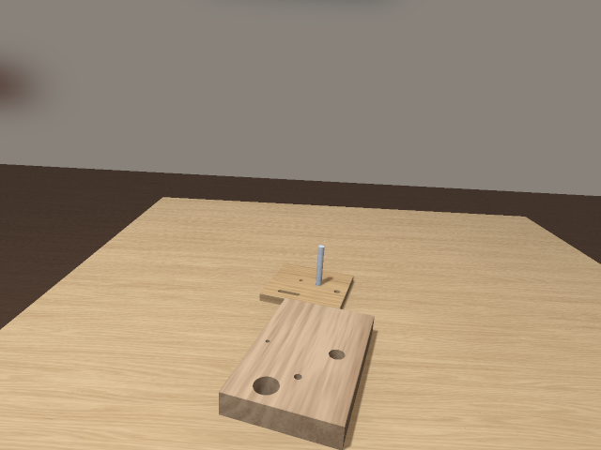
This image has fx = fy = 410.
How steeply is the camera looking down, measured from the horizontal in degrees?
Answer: 19 deg
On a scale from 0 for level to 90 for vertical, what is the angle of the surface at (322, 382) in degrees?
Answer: 0 deg
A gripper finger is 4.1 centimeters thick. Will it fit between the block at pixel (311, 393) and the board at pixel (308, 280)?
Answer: no
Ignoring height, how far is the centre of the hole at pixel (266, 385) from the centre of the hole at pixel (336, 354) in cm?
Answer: 7.5 centimeters
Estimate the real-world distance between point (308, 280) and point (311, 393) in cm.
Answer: 22.1 centimeters
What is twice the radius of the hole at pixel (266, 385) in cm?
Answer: 2.2 centimeters
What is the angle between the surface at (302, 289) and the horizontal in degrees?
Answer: 1 deg
